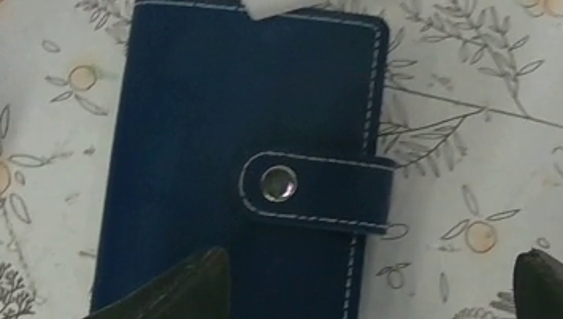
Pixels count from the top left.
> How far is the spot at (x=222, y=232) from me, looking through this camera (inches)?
7.6 inches.
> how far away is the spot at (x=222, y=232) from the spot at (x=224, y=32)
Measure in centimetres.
5.6 centimetres.
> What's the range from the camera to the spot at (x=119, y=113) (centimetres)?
20.3 centimetres.
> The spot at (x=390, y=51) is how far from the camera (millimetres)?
210 millimetres.
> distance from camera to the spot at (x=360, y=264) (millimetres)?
188 millimetres.
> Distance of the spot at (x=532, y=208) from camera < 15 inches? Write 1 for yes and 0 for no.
1
